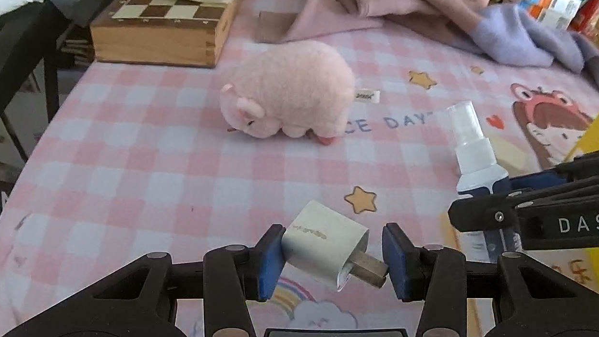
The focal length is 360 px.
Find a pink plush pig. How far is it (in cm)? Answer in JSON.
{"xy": [288, 93], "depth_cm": 26.3}
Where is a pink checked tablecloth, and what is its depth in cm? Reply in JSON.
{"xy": [144, 160], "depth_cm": 25.6}
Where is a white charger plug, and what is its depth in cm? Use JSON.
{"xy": [325, 249], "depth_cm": 12.9}
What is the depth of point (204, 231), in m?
0.23
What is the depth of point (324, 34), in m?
0.43
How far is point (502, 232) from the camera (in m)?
0.14
